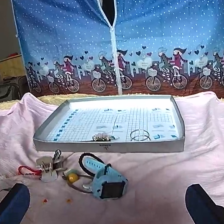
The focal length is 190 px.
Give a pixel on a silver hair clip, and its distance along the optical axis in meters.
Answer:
(51, 162), 0.328 meters

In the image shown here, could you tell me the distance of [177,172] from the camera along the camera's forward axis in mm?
295

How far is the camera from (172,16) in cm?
97.7

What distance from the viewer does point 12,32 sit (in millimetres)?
2436

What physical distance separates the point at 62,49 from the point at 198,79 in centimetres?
93.0

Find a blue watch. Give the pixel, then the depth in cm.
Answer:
(106, 182), 25.9 cm

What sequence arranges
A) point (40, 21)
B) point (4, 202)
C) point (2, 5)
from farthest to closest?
point (2, 5)
point (40, 21)
point (4, 202)

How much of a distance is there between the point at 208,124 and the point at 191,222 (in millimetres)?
267

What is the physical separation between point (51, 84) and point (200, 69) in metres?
1.049

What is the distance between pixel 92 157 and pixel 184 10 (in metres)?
1.032

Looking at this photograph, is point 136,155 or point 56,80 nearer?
point 136,155

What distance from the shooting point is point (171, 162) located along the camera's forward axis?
32.6cm

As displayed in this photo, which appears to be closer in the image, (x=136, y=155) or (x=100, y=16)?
(x=136, y=155)

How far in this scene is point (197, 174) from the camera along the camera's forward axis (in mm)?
284

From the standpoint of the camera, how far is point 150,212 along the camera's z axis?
221 mm

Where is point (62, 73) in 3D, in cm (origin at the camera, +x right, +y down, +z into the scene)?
(-35.6, -28.3, 129.8)

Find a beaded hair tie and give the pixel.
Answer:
(73, 177)

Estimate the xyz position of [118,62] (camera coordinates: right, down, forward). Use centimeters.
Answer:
(4.1, -31.9, 116.6)

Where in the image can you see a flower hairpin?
[103,137]

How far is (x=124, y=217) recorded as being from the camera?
0.216 m

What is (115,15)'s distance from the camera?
1089 mm

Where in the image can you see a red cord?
(28,170)
